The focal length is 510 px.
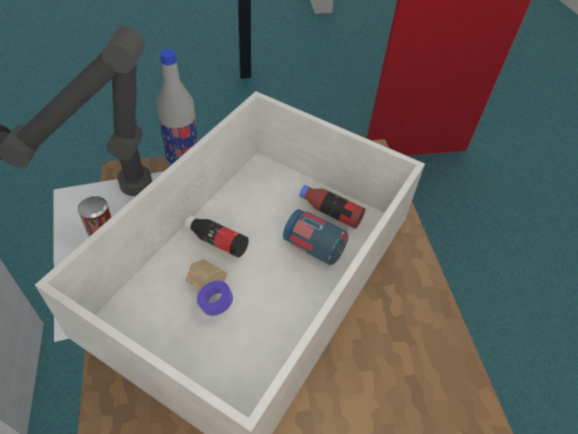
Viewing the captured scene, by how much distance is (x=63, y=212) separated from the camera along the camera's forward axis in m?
1.08

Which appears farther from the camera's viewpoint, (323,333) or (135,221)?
(135,221)

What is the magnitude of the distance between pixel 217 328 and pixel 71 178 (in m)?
1.48

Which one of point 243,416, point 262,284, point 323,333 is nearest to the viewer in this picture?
point 243,416

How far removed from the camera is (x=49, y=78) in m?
2.56

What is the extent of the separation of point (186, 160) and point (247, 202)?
0.20 m

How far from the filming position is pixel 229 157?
111.9 centimetres

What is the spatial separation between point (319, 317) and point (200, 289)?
257 millimetres

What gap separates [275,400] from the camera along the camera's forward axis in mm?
705

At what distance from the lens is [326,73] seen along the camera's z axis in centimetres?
271.4

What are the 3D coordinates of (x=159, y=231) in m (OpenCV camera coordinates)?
(-0.255, 0.028, 0.996)

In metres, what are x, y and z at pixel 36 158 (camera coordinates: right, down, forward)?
(-1.095, -0.253, 2.193)

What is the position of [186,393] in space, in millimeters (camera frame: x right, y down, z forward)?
(-143, 246, 704)

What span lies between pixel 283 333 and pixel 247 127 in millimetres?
465

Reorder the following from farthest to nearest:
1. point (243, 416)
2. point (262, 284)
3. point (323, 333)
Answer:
point (262, 284) > point (323, 333) > point (243, 416)

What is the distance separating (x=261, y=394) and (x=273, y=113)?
1.926 ft

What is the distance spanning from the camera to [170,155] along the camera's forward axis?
1118 millimetres

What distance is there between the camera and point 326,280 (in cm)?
100.4

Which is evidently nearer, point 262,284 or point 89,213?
point 89,213

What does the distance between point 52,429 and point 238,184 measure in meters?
0.96

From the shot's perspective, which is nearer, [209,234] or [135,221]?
[135,221]

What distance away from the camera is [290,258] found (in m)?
1.03

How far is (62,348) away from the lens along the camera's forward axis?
164.6 cm
